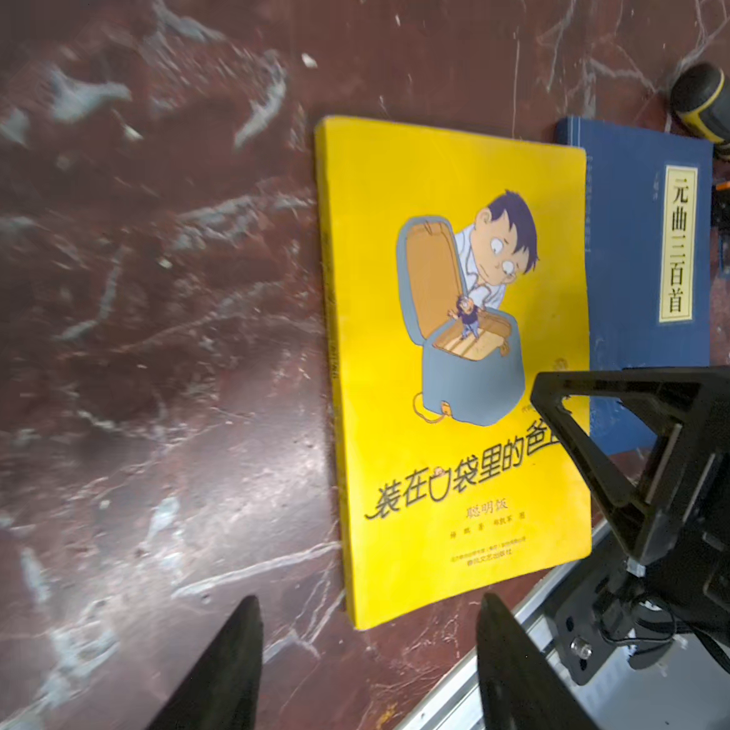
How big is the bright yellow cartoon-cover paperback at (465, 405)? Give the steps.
True span ≈ 21.4 cm
Edge pixels: (449, 131), (476, 586)
Apparent span = sqrt((476 - 449)^2 + (586 - 131)^2) = 456 px
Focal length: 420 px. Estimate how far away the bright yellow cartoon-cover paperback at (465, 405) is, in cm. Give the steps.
Distance from the camera = focal length * true span / apparent span = 420 * 21.4 / 456 = 19.7 cm
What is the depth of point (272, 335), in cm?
17.9
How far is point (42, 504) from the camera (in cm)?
14.8
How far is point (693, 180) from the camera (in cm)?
27.6
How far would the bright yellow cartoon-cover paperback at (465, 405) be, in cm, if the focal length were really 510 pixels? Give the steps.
Distance from the camera = focal length * true span / apparent span = 510 * 21.4 / 456 = 23.9 cm
